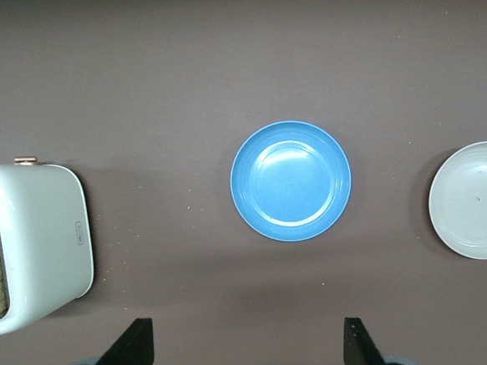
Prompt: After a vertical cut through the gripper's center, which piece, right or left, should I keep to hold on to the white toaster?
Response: left

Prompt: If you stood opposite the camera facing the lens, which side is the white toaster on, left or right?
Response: right

